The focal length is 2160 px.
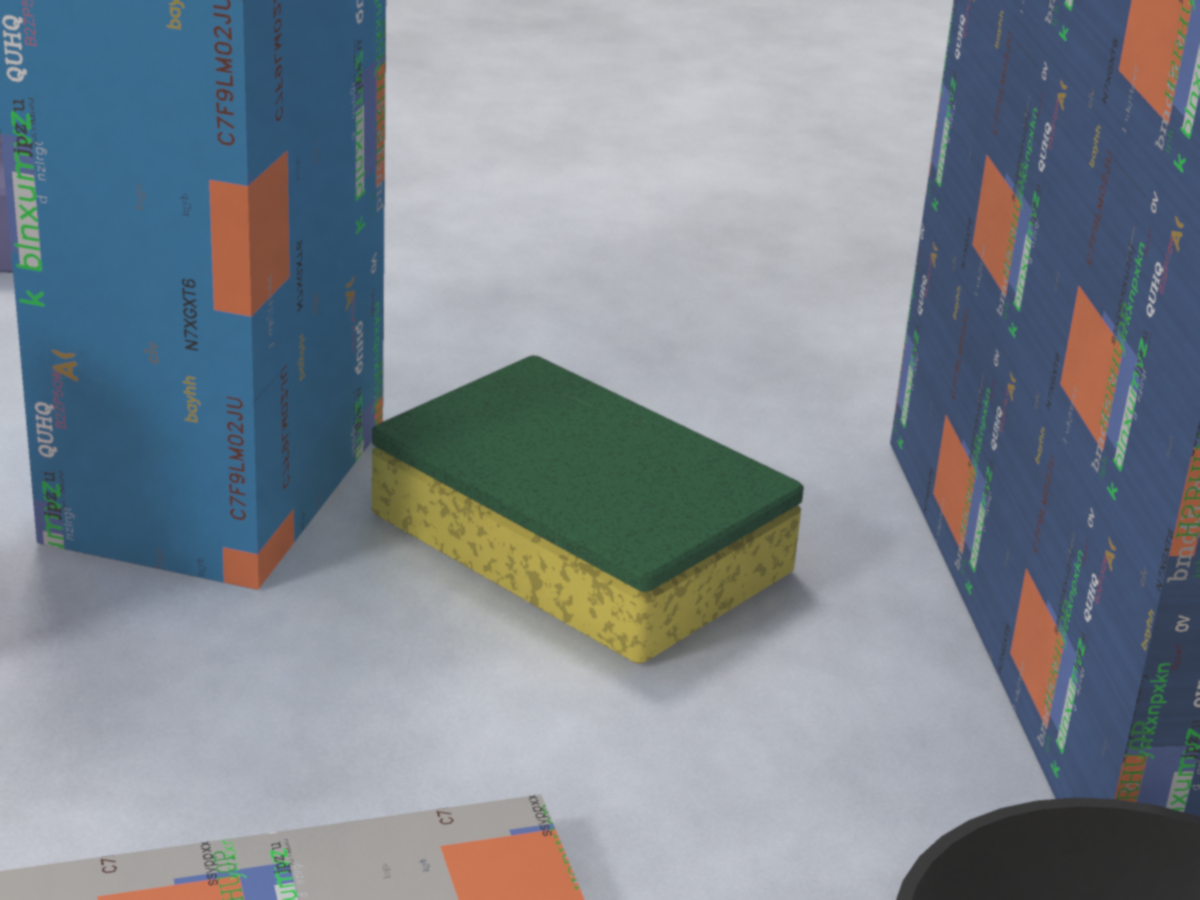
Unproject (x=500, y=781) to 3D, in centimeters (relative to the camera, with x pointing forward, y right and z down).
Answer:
(51.2, -2.4, 7.9)

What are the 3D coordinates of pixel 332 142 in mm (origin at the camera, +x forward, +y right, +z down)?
(566, -70, -81)

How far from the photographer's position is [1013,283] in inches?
21.39

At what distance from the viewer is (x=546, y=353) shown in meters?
0.702

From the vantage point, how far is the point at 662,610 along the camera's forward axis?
21.66 inches

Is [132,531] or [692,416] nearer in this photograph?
[132,531]

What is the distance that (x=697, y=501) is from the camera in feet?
1.875

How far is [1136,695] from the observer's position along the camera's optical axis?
1.525ft

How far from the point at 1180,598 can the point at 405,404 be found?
0.285 meters

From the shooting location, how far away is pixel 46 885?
0.457 metres

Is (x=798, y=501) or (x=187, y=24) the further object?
(x=798, y=501)

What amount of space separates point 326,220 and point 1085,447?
20.8 centimetres

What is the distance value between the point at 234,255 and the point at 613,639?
137 millimetres

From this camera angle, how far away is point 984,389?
22.35 inches

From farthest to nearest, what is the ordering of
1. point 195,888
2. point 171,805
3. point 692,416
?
point 692,416 > point 171,805 > point 195,888

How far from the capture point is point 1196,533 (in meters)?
0.444

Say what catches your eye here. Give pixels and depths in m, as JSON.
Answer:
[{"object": "sponge", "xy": [586, 504], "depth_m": 0.567}]

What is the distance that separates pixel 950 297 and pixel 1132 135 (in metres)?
0.137
